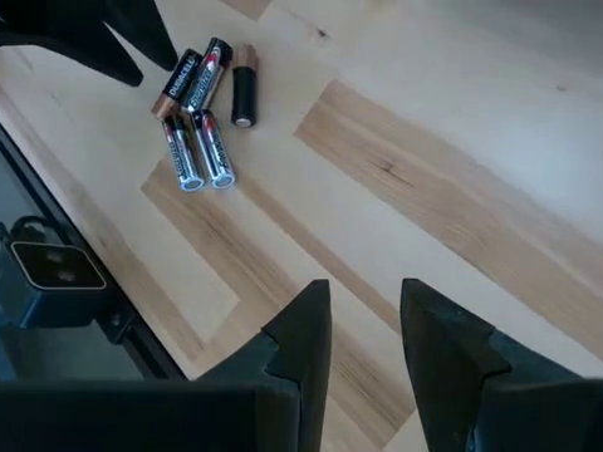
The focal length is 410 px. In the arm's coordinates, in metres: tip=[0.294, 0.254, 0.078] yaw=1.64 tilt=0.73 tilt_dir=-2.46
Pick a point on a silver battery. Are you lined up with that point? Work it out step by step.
Silver battery: pixel (190, 181)
Where the gripper would land if it went straight down: (430, 307)
Gap right in the image ~ -0.130 m
Gap up in the image ~ 0.073 m
Image right, in the arm's axes = (cos(yaw), sin(yaw)) = (cos(1.64), sin(1.64)) = (-0.069, 0.998)
Image up, in the arm's axes = (-sin(yaw), cos(yaw)) = (-0.998, -0.069)
Move = gap right * image right + gap up * image up = -0.130 * (-0.069, 0.998) + 0.073 * (-0.998, -0.069) = (-0.064, -0.135) m
Target = tip + move = (0.294, 0.254) + (-0.064, -0.135) = (0.230, 0.119) m
Distance to move = sqrt((-0.064)**2 + (-0.135)**2) = 0.149 m
Lined up (within 0.02 m)? 0.149 >= 0.02, so no
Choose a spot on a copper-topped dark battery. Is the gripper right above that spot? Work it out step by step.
Copper-topped dark battery: pixel (168, 104)
Where the gripper would land if it went straight down: (430, 307)
Gap right in the image ~ -0.150 m
Gap up in the image ~ 0.126 m
Image right, in the arm's axes = (cos(yaw), sin(yaw)) = (cos(1.64), sin(1.64)) = (-0.069, 0.998)
Image up, in the arm's axes = (-sin(yaw), cos(yaw)) = (-0.998, -0.069)
Move = gap right * image right + gap up * image up = -0.150 * (-0.069, 0.998) + 0.126 * (-0.998, -0.069) = (-0.115, -0.158) m
Target = tip + move = (0.294, 0.254) + (-0.115, -0.158) = (0.179, 0.096) m
Distance to move = sqrt((-0.115)**2 + (-0.158)**2) = 0.195 m
Lined up (within 0.02 m)? 0.195 >= 0.02, so no
